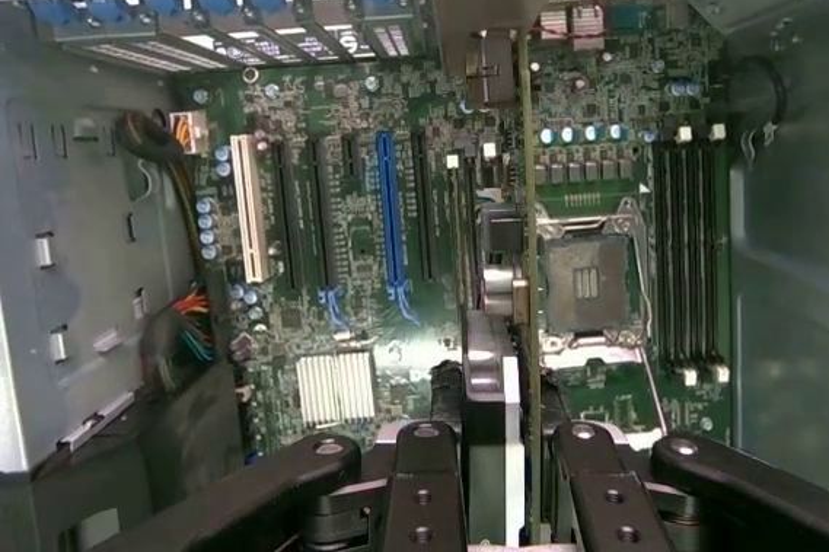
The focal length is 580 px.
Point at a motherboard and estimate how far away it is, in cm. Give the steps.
Pixel: (328, 187)
Opposite edges: (200, 234), (725, 219)
Span in the image = √((725 − 200)² + (234 − 219)²) = 525 px
True span ≈ 31.7 cm
Distance = focal length × true span ÷ span in the image = 580 × 31.7 ÷ 525 = 35.0 cm
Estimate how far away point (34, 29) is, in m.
0.22
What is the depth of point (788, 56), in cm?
27.8
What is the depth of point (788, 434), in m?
0.30
